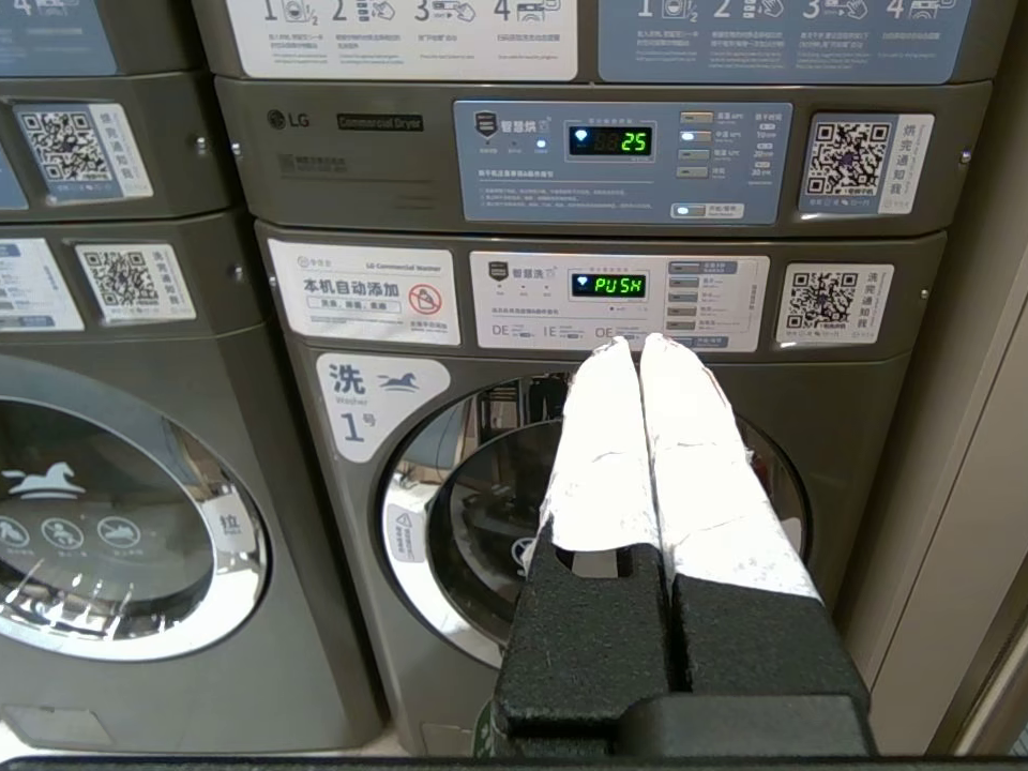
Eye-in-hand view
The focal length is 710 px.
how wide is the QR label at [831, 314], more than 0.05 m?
yes
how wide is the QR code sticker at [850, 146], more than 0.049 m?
yes
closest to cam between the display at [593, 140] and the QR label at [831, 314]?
display
